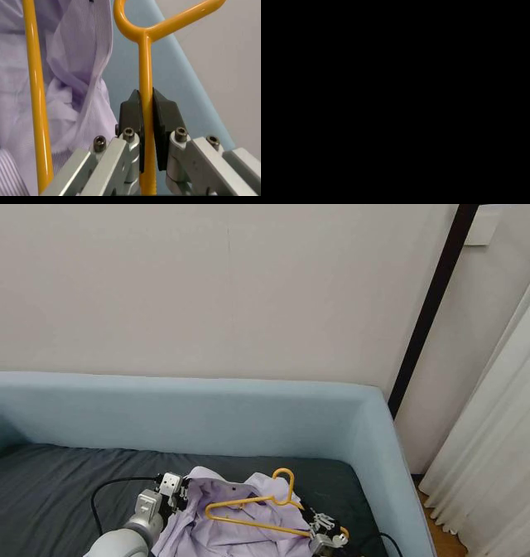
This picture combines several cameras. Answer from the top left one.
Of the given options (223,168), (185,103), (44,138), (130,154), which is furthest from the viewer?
(185,103)

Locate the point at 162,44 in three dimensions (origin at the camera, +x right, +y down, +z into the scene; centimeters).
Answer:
(13.6, -16.9, 61.5)

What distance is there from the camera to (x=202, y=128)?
523 millimetres

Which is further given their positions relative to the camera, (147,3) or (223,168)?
(147,3)

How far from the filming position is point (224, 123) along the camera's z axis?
606 mm

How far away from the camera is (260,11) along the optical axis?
1.927 ft

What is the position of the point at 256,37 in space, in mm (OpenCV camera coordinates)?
(515, -185, 585)

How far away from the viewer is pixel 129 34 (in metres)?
0.133

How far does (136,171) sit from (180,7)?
781 millimetres

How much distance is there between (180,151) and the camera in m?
0.081

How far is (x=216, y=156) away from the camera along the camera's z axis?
6.6 centimetres

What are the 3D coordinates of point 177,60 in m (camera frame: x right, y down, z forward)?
(0.190, -0.116, 0.591)

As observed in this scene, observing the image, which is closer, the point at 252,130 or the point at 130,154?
the point at 130,154

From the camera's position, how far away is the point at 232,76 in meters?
0.611

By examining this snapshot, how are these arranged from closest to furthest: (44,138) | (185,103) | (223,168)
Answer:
1. (223,168)
2. (44,138)
3. (185,103)

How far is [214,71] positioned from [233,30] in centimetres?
14.9

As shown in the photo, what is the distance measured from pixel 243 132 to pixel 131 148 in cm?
67.7

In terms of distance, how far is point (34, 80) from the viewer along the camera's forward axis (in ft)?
0.396

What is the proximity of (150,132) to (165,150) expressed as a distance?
25 mm

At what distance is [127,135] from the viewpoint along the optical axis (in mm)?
84

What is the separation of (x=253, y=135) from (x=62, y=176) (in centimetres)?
72.1

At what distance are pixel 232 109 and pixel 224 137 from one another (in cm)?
14.1

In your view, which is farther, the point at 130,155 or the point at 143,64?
the point at 143,64
